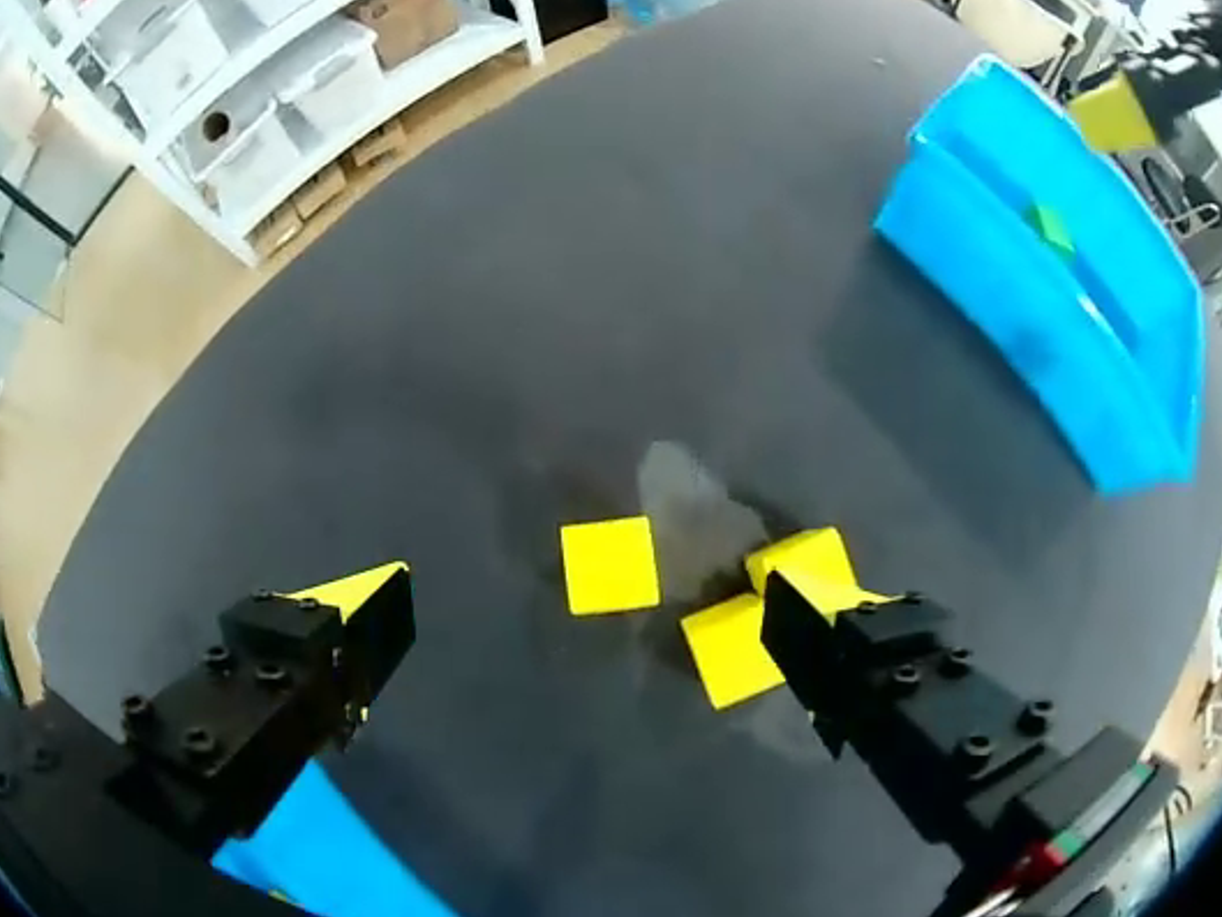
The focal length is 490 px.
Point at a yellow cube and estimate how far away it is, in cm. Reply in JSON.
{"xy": [606, 553], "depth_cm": 15.9}
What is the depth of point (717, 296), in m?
0.214
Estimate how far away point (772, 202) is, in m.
0.229
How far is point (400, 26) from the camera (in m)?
1.024
